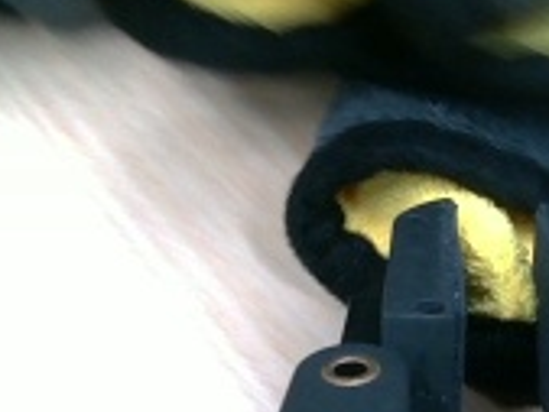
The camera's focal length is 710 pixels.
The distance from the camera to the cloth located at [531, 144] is 11.3 centimeters.
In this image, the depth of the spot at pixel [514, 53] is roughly 11.3 centimeters.
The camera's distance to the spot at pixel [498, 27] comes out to 10.9 centimeters.
